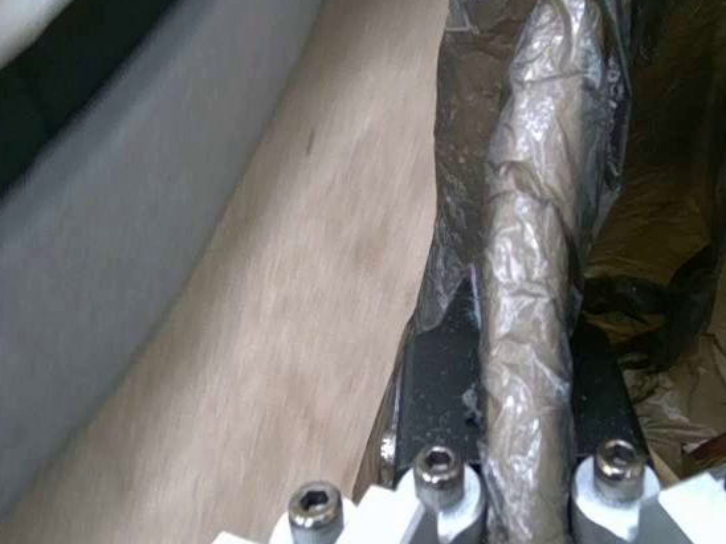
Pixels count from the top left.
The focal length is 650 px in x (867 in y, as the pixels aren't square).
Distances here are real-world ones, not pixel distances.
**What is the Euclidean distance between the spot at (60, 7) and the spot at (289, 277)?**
around 31.4cm

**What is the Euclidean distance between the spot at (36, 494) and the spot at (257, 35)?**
around 49.3cm

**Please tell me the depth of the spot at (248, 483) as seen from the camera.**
around 66.3cm

